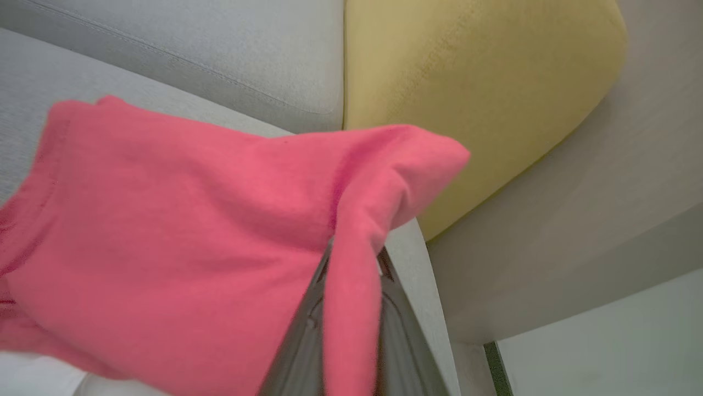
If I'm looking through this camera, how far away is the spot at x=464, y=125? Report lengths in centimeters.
40cm.
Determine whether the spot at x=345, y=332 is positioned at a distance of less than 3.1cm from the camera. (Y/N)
N.
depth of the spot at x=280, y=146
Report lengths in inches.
5in.
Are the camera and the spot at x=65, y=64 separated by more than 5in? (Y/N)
Y.
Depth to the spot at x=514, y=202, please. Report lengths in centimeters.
51cm.
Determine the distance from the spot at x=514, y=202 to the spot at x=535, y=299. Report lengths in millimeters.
199mm.
